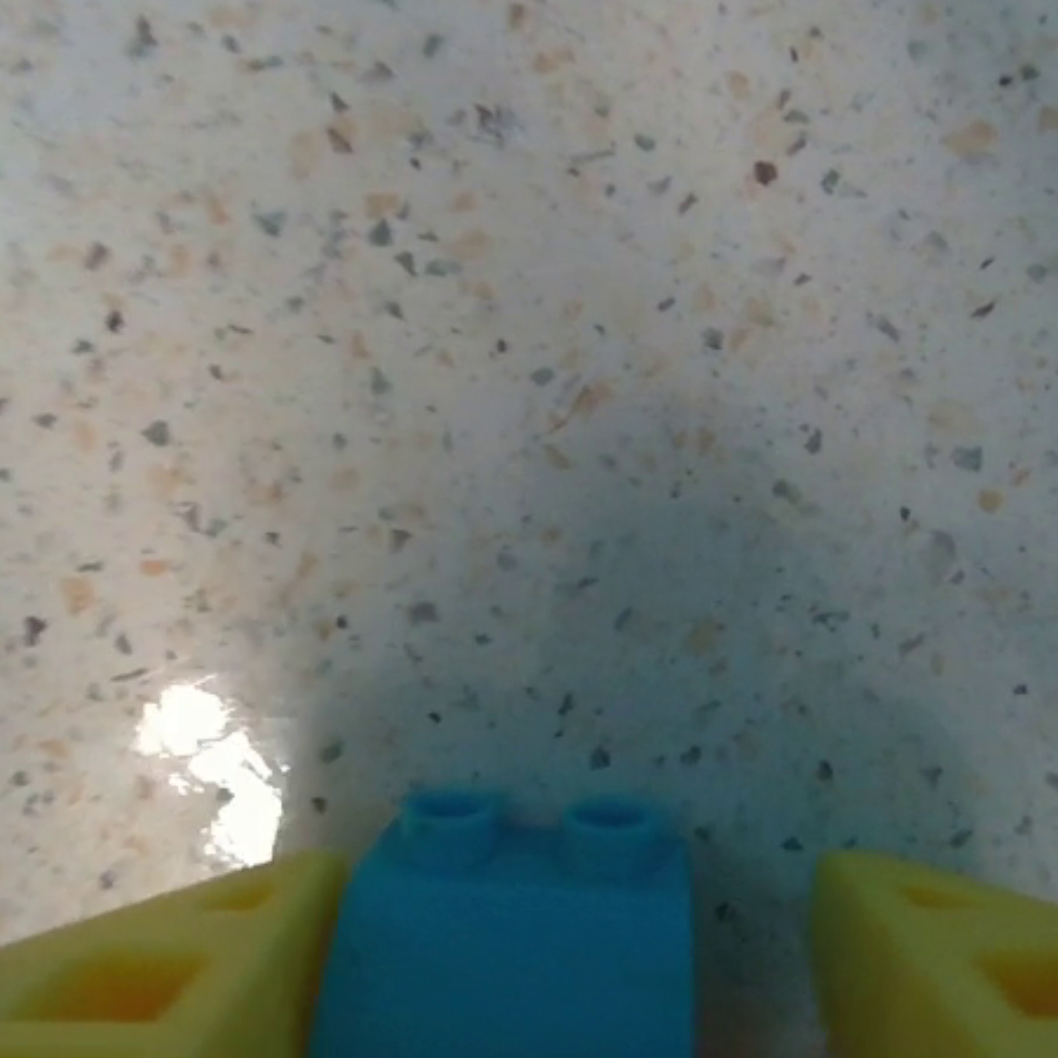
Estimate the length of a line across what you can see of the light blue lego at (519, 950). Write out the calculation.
Actual size ≈ 3.2 cm
Endpoints: (331, 950), (690, 950)
Apparent size = 690 - 331 = 359 px
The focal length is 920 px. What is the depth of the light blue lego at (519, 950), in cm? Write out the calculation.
Depth = focal length * actual size / apparent size = 920 * 3.2 / 359 = 8.2 cm
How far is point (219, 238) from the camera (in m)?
0.097
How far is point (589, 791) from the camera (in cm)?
9.7
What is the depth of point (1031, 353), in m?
0.092
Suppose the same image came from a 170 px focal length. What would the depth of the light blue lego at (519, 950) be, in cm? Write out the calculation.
Depth = focal length * actual size / apparent size = 170 * 3.2 / 359 = 1.5 cm
